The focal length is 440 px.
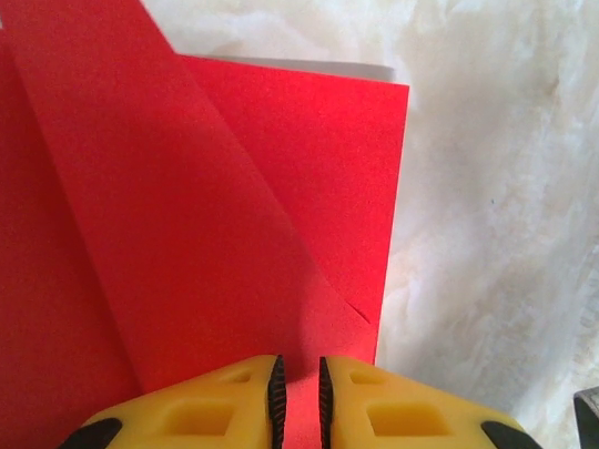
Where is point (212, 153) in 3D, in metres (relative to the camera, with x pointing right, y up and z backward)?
(-0.015, 0.012, -0.073)

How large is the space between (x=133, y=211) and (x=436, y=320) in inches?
4.04

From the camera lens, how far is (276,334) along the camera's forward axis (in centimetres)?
9.0

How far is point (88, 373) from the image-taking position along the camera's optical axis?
0.069 metres

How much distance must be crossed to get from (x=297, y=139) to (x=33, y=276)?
5.0cm

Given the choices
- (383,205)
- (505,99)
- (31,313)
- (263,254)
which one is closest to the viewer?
(31,313)

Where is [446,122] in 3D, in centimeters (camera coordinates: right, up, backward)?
(4.0, 2.8, -11.8)

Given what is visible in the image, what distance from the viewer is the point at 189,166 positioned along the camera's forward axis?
0.071 metres

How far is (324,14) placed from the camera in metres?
0.084

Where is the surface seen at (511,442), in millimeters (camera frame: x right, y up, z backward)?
(29, -29, -59)

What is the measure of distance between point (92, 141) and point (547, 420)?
26.5cm

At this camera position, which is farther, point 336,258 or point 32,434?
point 336,258

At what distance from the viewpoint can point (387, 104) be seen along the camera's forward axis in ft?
0.318

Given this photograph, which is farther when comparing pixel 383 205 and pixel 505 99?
pixel 505 99

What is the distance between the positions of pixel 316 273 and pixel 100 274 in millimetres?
44

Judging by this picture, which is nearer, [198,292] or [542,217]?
[198,292]

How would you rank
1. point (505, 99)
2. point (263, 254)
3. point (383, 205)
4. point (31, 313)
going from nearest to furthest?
point (31, 313)
point (263, 254)
point (383, 205)
point (505, 99)

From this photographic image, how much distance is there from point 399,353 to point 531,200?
0.084m

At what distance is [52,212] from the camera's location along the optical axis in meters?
0.061

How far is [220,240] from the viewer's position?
0.253ft

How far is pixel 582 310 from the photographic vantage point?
0.236 meters

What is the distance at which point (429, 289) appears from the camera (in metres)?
0.130

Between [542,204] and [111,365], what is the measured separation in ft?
0.540
